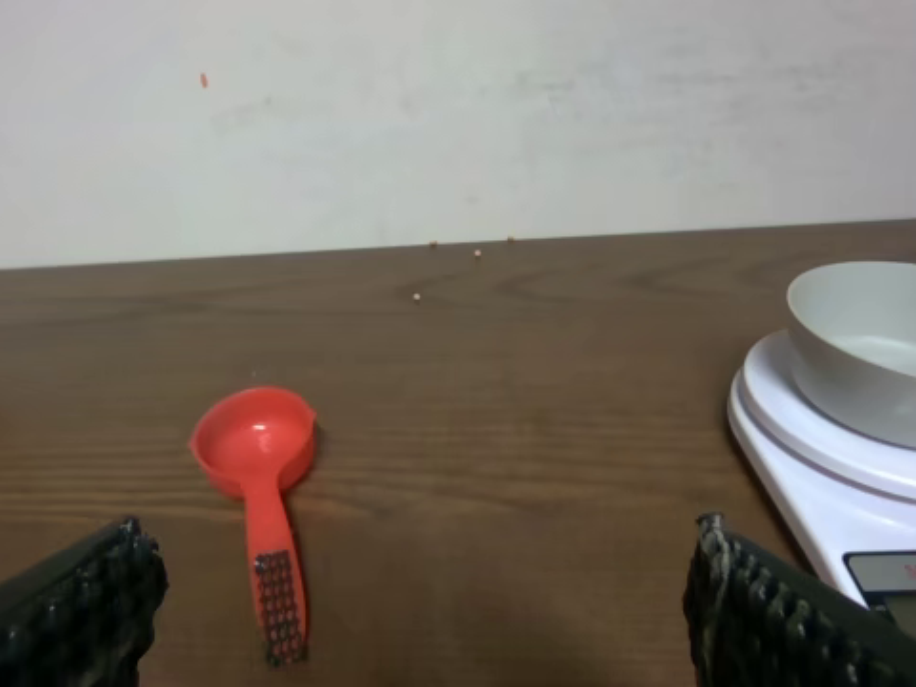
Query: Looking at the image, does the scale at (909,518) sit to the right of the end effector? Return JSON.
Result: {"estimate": true}
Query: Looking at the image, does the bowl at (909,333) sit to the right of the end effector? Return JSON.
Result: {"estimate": true}
